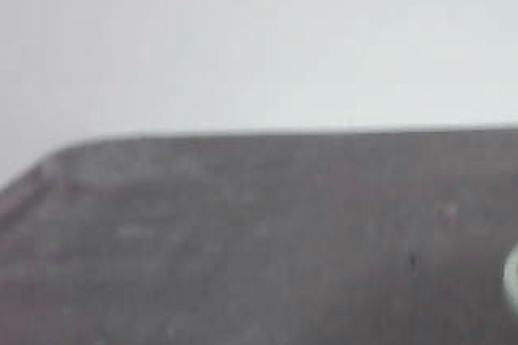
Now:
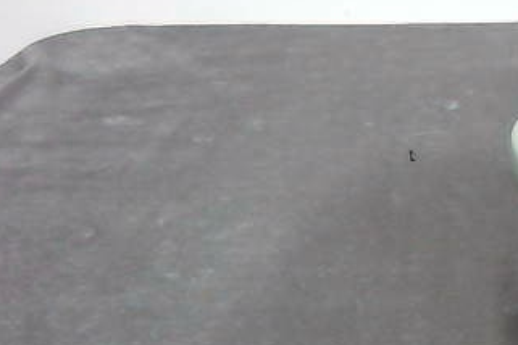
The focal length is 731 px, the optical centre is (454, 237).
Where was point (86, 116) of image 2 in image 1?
[100, 225]
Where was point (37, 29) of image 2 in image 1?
[52, 140]
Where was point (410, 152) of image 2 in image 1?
[411, 257]
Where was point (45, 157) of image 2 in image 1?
[61, 267]
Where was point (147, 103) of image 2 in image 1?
[159, 212]
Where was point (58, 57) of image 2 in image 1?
[73, 168]
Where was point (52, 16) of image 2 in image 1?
[69, 126]
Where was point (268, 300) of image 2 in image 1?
out of view
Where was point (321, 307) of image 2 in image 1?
out of view
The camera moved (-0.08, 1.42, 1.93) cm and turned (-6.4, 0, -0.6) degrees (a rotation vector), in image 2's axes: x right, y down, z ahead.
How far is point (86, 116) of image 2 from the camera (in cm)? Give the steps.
Match in image 1: (100, 225)
Lens distortion: small
Corrected for the turn = (100, 225) rotated by (6.4, 0, 0.6) degrees = (98, 139)
Shift in y = 139 − 116 = 23 px
Pixels from centre = 139 − 237 = -98 px
Depth = (focal length × move down − pixels from centre × move ahead) ÷ shift = (731 × 1.42 − (-98) × 1.93) ÷ 23 = (1038.02 − (-189.14)) ÷ 23 = 1227.16 ÷ 23 = 53.4 cm
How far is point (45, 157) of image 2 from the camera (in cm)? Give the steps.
Match in image 1: (61, 267)
Lens distortion: small
Corrected for the turn = (61, 267) rotated by (6.4, 0, 0.6) degrees = (60, 181)
Shift in y = 181 − 157 = 24 px
Pixels from centre = 181 − 237 = -56 px
Depth = (focal length × move down − pixels from centre × move ahead) ÷ shift = (731 × 1.42 − (-56) × 1.93) ÷ 24 = (1038.02 − (-108.08)) ÷ 24 = 1146.1 ÷ 24 = 47.8 cm
